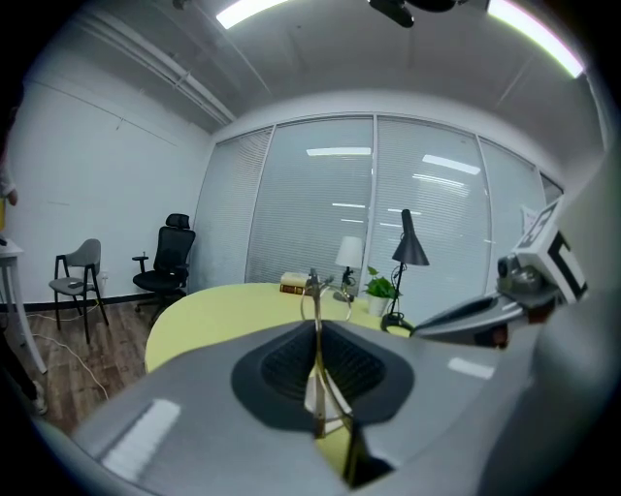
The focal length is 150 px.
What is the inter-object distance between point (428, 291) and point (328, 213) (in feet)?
3.27

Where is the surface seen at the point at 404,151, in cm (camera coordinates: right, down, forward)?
(79.6, -83.8, 102.2)

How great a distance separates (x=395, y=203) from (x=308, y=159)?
35.35 inches

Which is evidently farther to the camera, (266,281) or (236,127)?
(236,127)

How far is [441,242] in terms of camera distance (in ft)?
2.95

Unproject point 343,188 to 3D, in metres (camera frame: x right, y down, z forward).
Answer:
(0.260, -0.496, 1.170)

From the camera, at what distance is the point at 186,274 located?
4.763ft

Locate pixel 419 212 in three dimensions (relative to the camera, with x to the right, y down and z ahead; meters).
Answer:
(0.826, -0.267, 0.972)

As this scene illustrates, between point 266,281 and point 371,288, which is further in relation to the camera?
point 266,281

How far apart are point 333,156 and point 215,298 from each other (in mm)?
1397

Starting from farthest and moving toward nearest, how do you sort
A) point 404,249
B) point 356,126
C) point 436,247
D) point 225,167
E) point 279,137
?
1. point 225,167
2. point 279,137
3. point 356,126
4. point 436,247
5. point 404,249

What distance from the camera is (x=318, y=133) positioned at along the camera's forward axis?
1272 mm

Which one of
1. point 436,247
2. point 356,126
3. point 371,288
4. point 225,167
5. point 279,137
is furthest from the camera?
point 225,167

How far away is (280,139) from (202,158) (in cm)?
143.0

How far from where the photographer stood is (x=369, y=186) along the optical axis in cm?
111.0

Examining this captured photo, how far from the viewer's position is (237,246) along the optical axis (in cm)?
147.5

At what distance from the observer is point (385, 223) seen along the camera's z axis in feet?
3.47

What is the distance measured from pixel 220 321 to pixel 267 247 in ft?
3.22

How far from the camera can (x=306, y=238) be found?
1.24m

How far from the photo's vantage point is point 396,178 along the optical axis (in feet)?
3.41

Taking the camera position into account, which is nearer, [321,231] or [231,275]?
[321,231]

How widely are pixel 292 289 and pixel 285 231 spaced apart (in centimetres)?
62.4

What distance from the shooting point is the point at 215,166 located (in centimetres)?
172.1
